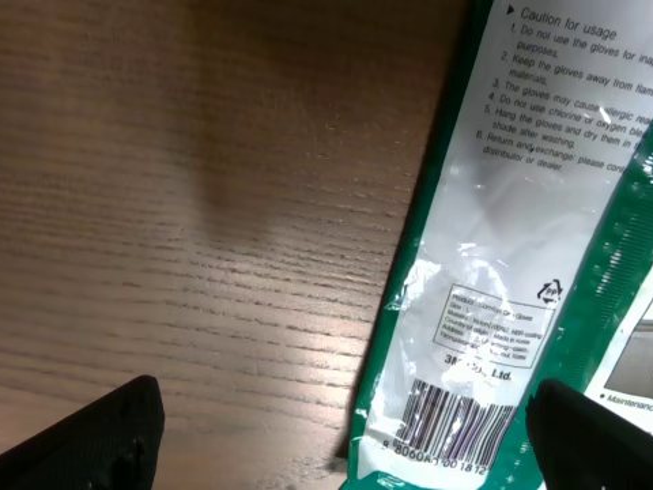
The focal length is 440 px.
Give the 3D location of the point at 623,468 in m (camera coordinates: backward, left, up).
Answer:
(-0.061, -0.043, -0.032)

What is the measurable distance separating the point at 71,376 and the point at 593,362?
179 millimetres

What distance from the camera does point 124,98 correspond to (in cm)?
12.7

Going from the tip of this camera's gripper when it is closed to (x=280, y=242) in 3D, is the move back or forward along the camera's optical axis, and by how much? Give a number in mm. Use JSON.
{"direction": "forward", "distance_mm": 45}

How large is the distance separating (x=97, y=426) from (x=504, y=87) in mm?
119

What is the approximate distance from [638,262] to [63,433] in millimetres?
147

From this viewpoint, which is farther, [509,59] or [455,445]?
[455,445]

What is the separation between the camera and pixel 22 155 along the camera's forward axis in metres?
0.133

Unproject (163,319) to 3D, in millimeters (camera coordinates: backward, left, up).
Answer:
(-151, 55, -25)

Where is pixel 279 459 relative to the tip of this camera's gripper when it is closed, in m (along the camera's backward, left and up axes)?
(-0.075, 0.021, -0.049)

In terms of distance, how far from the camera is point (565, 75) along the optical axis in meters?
0.112

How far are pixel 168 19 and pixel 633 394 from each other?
18.3 centimetres

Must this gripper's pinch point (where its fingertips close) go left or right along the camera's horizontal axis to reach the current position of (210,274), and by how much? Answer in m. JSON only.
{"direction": "left", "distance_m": 0.040}

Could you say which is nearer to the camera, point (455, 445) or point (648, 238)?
point (648, 238)

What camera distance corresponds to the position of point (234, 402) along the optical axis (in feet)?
0.531

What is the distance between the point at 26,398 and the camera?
163 mm

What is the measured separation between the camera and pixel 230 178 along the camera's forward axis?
13.4 cm

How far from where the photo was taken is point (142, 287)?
147 millimetres

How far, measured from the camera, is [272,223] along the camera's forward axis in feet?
0.454

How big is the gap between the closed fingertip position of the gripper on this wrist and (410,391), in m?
0.061

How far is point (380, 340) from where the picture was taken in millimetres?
147

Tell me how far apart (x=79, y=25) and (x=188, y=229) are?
0.062 m

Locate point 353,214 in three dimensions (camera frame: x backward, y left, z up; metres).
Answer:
(-0.136, -0.008, 0.009)

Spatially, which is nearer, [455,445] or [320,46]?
[320,46]

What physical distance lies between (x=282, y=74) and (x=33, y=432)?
160mm
